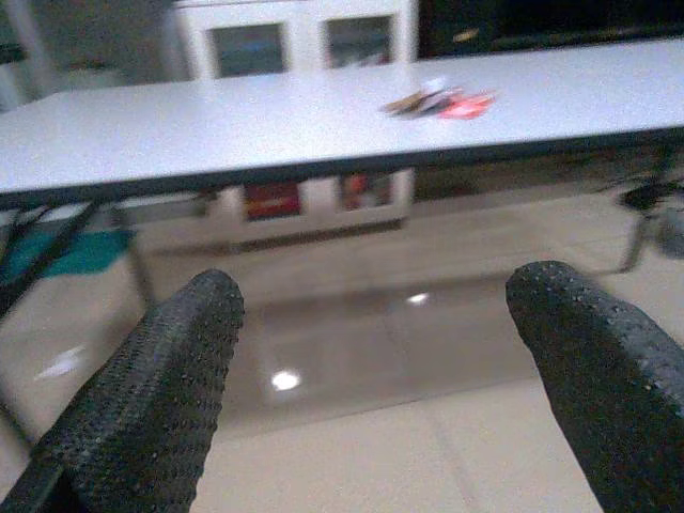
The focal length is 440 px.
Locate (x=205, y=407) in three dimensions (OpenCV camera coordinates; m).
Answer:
(-0.024, 0.027, 0.076)

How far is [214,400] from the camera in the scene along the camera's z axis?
0.265ft

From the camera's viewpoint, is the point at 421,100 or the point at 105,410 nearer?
the point at 105,410

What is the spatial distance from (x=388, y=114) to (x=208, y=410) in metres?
0.612

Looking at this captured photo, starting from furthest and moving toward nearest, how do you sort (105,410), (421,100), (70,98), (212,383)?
(70,98), (421,100), (212,383), (105,410)

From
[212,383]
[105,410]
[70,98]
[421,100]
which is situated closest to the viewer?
[105,410]

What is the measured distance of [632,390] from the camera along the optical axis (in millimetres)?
62

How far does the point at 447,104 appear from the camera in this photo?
0.640 meters

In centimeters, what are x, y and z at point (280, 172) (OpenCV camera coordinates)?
(-7.3, -9.4, 49.4)

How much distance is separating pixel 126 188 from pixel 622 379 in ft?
1.674

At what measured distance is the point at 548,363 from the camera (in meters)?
0.086

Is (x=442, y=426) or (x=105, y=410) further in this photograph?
(x=442, y=426)

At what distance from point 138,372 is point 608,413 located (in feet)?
0.235

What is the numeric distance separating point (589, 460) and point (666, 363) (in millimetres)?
26

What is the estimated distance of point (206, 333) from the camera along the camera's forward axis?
0.076m

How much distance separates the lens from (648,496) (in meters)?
0.062

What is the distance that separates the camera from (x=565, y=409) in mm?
82

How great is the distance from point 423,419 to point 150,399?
962 mm

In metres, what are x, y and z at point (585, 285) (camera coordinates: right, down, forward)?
(0.045, 0.006, 0.081)

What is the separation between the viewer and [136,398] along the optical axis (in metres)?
0.059

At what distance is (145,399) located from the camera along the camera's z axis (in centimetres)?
5.9

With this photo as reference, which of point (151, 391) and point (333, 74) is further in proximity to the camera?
point (333, 74)

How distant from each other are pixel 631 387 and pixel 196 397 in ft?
0.219
